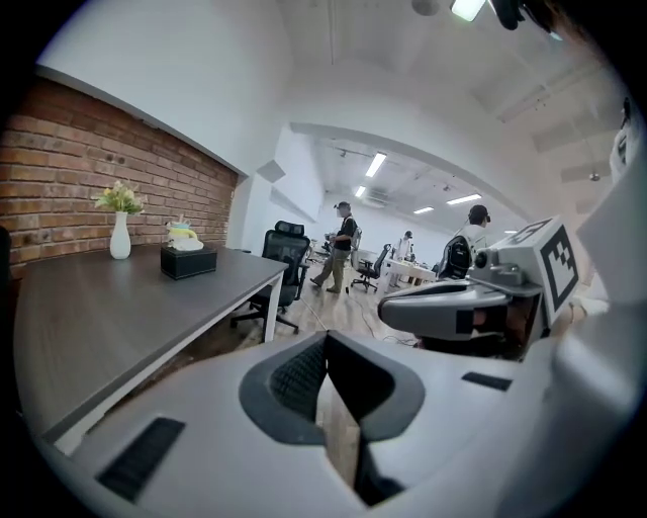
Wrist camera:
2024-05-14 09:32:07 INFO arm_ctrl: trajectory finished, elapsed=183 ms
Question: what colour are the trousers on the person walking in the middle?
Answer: They're a khaki or olive colour.

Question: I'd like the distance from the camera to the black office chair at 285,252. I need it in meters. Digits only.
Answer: 1.67

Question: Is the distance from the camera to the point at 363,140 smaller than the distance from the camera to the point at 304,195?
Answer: yep

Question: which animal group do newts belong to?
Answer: Newts are amphibians.

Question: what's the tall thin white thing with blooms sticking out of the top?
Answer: It's a vase of flowers.

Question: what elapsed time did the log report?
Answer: 183 ms

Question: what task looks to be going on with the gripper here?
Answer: Unclear, the gripper isn't holding anything.

